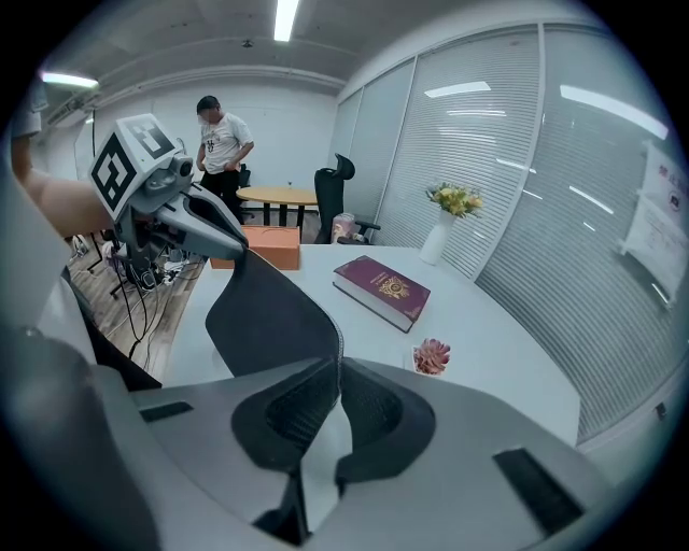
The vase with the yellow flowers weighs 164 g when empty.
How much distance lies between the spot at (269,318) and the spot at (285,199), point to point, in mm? 1340 mm.
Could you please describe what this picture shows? A wide-angle view of an office shows a dark, flat item between two grippers above a white table with a maroon book, a vase of yellow flowers, a small succulent and an orange box, while a person stands in the background near a round wooden table.
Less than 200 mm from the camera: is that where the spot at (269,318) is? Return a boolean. True
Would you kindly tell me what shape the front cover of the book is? The book's front cover is rectangular.
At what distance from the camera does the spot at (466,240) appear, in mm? 788 mm.
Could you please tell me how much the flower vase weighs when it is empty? 164 g
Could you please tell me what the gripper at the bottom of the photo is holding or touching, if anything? The gripper's jaws appear to be closed on a dark, flat, flexible-looking item.
